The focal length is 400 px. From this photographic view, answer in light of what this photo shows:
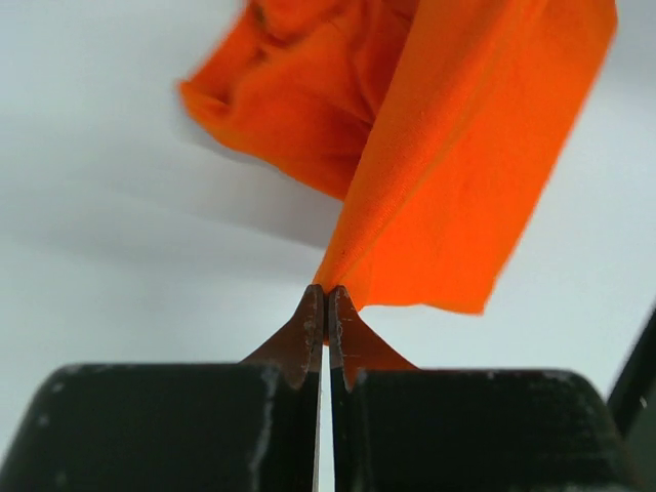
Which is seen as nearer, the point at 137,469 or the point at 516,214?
the point at 137,469

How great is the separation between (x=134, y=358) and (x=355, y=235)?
21.0 cm

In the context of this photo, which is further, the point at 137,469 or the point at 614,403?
the point at 614,403

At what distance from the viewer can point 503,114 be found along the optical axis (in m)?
0.247

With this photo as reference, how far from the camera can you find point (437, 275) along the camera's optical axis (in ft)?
0.884

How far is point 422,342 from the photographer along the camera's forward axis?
0.290 meters

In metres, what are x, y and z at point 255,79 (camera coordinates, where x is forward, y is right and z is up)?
(0.222, -0.041, 0.092)

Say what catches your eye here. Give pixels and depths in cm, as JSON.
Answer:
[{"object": "cloth", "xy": [451, 174], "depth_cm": 25.0}]

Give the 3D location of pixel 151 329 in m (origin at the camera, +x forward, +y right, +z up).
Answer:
(0.276, -0.124, -0.058)

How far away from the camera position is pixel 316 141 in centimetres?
24.0

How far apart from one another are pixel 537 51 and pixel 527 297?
0.541ft

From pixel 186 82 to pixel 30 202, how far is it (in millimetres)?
125

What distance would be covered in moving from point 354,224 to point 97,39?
19.2 cm

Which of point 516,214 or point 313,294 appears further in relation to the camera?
point 516,214

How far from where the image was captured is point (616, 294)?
301 mm

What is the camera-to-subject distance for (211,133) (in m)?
0.231

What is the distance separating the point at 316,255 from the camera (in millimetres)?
271

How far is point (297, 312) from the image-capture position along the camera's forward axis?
0.114 metres
